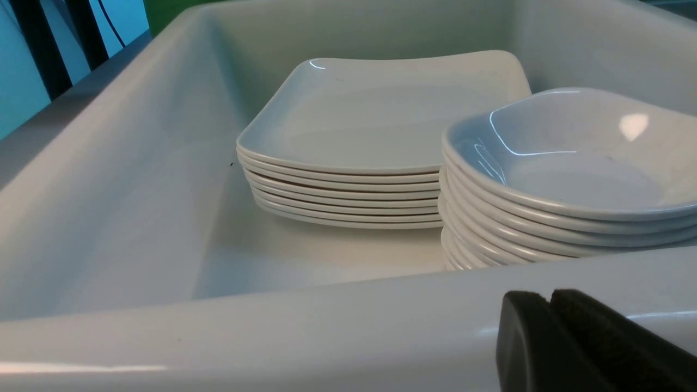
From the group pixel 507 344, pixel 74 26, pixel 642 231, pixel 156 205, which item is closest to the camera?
pixel 507 344

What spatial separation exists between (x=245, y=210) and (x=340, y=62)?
8.18 inches

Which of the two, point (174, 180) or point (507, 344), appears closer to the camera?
point (507, 344)

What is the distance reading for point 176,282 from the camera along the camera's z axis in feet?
1.165

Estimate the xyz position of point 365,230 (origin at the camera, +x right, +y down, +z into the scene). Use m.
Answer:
(0.012, 0.023, 0.410)

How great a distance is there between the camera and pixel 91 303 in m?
0.257

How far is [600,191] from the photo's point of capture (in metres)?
0.252

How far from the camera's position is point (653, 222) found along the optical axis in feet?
0.614

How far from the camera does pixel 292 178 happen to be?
1.222 feet

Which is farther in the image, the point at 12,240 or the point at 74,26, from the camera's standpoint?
the point at 74,26

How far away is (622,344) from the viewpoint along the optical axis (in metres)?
0.091

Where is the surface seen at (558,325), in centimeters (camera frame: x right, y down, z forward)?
(4.0, 2.4, 9.6)

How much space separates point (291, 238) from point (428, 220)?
0.119 metres

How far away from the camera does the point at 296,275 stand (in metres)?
0.372

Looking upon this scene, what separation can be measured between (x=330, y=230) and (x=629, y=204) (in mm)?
236

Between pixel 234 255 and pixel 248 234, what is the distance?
27 mm

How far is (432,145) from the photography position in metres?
0.396

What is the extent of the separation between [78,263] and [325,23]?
15.64 inches

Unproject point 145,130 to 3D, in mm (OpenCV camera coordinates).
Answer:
(-147, -51, 352)

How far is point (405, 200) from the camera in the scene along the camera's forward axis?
0.361 meters

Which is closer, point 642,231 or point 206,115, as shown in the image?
point 642,231

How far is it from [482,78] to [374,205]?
203mm

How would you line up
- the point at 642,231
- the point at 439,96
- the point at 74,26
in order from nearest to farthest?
the point at 642,231, the point at 439,96, the point at 74,26
